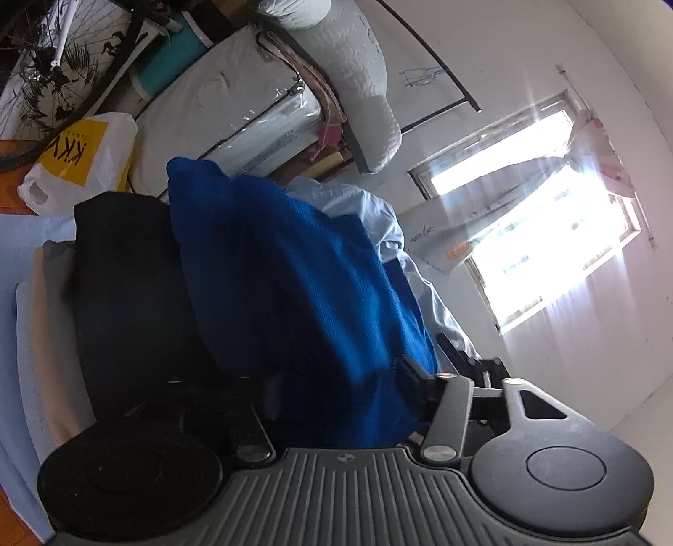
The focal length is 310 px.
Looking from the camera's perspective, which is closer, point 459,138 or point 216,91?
point 216,91

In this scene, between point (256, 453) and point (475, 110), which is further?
point (475, 110)

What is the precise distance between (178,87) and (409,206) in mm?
1025

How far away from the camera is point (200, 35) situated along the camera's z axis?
600mm

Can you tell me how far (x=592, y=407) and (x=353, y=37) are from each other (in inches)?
82.71

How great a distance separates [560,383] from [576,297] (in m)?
0.465

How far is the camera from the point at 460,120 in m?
1.308

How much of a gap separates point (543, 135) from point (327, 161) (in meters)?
1.185

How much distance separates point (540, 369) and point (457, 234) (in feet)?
2.754

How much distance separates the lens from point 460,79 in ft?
4.168

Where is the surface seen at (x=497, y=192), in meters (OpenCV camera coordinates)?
(0.674, -0.407, 1.236)

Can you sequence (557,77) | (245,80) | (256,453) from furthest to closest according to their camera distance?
(557,77)
(245,80)
(256,453)

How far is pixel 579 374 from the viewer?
1293mm

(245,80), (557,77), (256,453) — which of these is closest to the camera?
(256,453)

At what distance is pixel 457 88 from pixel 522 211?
682 millimetres

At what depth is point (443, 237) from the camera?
1311 mm

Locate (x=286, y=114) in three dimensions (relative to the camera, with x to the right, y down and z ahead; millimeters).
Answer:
(-146, -419, 679)

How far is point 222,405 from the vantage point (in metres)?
0.078

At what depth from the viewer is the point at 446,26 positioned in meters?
1.220

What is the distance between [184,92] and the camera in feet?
2.112

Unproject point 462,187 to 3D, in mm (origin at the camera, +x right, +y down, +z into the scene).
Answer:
(512, -426, 1257)

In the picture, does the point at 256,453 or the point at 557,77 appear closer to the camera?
the point at 256,453

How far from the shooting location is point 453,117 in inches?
51.60
